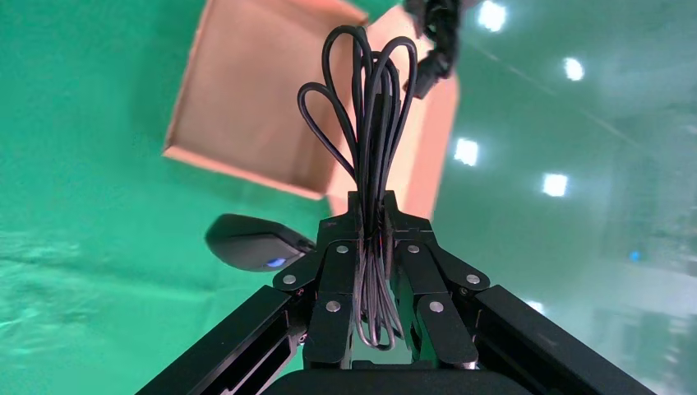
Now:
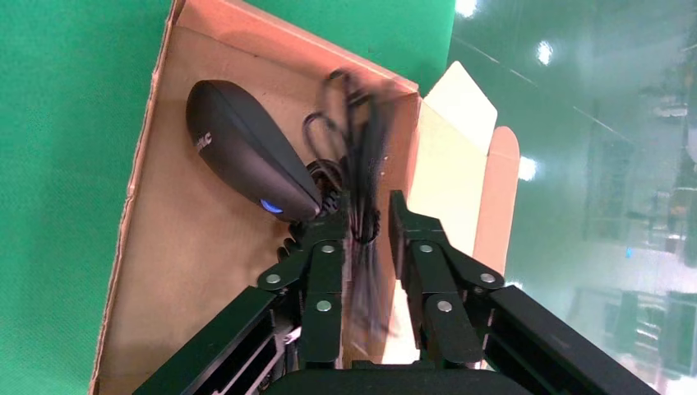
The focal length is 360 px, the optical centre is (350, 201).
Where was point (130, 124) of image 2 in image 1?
[190, 17]
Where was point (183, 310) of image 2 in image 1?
[211, 126]
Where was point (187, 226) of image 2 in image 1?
[217, 79]
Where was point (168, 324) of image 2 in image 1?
[202, 132]
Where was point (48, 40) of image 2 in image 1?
out of view
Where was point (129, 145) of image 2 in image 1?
[189, 28]
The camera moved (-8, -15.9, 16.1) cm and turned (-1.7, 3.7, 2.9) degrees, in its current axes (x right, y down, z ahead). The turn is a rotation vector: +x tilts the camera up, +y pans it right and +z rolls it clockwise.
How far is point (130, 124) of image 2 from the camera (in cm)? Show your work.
In image 1: (190, 17)
Lens distortion: small
Without the rotation = (190, 17) rotated by (1.7, -3.7, -2.9) degrees = (148, 6)
Parallax in y = 6 − 124 = -118 px
Pixels from centre = 6 − 201 = -195 px
Depth = (focal length × move down − pixels from centre × move ahead) / parallax = (360 × (-15.9) − (-195) × 16.1) / (-118) = (-5724 − (-3139.5)) / (-118) = -2584.5 / (-118) = 21.9 cm
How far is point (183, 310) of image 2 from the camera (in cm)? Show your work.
In image 1: (211, 126)
Lens distortion: small
Without the rotation = (211, 126) rotated by (1.7, -3.7, -2.9) degrees = (178, 120)
Parallax in y = 120 − 310 = -190 px
Pixels from centre = 120 − 201 = -81 px
Depth = (focal length × move down − pixels from centre × move ahead) / parallax = (360 × (-15.9) − (-81) × 16.1) / (-190) = (-5724 − (-1304.1)) / (-190) = -4419.9 / (-190) = 23.3 cm
